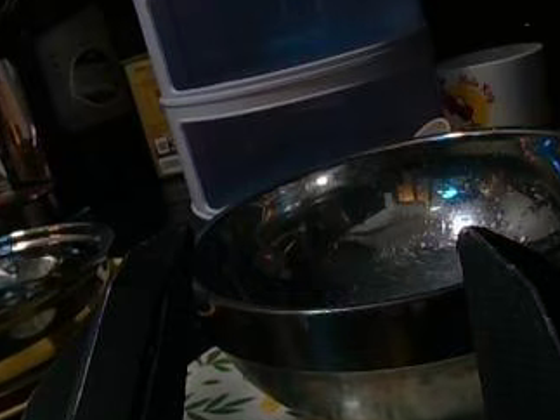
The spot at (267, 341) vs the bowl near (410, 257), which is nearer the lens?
the spot at (267, 341)
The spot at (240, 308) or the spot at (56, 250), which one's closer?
the spot at (240, 308)
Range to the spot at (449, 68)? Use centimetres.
54.6 centimeters
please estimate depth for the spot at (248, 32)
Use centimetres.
51.3 centimeters
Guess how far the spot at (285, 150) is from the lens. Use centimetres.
52.7 centimeters
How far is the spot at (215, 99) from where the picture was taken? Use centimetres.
52.3 centimeters
